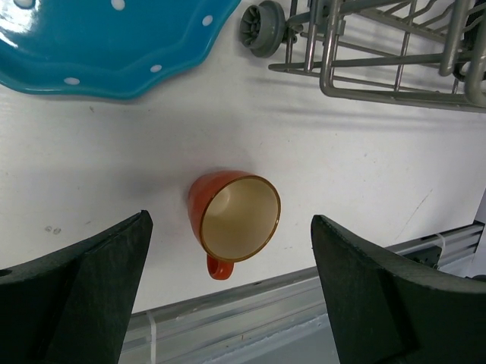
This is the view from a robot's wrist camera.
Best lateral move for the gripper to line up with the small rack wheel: right.
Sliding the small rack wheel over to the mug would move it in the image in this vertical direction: down.
